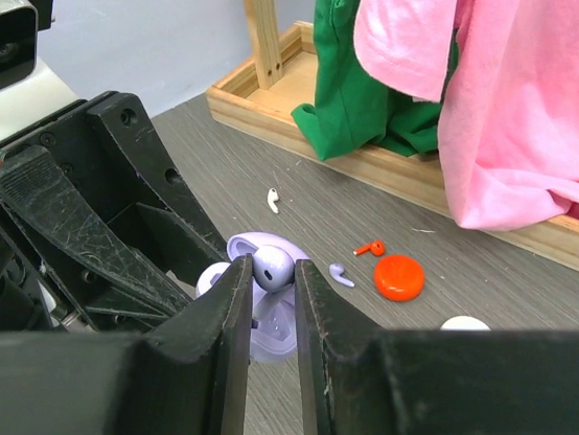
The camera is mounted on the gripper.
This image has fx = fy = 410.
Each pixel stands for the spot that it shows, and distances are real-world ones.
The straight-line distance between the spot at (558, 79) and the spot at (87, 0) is 57.5 cm.
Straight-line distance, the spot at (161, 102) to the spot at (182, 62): 7.7 cm.
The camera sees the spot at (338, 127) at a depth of 43.2 cm.
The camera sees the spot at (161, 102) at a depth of 69.4 cm.
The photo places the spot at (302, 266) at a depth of 13.1 cm.
